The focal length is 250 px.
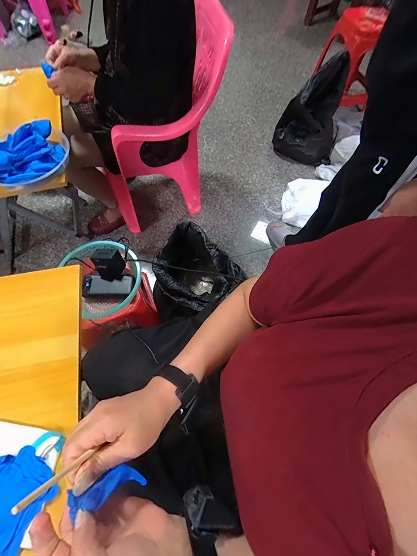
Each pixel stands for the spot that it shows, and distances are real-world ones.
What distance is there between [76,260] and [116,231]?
1.449ft

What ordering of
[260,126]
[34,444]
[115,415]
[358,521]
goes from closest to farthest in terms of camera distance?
[358,521] < [115,415] < [34,444] < [260,126]

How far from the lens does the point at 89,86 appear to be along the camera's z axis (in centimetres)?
70.9

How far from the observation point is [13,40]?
1.588 meters

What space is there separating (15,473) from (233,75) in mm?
2045

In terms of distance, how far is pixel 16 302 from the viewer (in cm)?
51.5

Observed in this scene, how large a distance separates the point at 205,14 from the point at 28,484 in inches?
47.92

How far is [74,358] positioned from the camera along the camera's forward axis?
18.81 inches

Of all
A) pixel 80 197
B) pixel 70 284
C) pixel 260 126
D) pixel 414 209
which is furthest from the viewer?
pixel 260 126

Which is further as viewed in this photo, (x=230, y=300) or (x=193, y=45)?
(x=193, y=45)

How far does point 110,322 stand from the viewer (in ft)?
2.421

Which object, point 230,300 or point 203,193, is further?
point 203,193

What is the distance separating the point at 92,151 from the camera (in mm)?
821

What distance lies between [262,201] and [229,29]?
2.208ft

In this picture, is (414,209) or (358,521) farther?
(414,209)

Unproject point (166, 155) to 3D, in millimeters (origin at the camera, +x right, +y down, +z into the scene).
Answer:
(-150, -443, 890)

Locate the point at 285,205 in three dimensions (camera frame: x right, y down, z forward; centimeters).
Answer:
(37.5, -35.1, 119.7)

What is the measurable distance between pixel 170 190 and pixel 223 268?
0.635 m

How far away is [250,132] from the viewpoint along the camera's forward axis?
4.704ft

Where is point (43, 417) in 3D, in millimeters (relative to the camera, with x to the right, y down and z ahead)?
(-287, 242, 429)

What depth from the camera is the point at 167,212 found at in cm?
120.5

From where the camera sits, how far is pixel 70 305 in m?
0.524

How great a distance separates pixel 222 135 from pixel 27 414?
150.3cm
